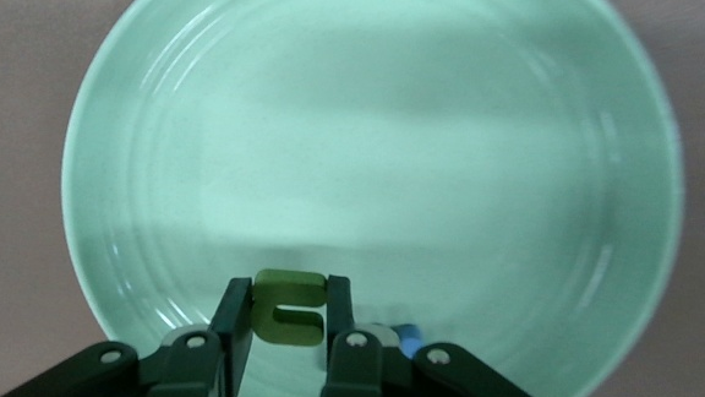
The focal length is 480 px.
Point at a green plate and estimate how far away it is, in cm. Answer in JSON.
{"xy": [386, 88], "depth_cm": 16.5}
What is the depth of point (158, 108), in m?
0.17
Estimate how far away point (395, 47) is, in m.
0.16
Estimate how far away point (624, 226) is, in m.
0.16
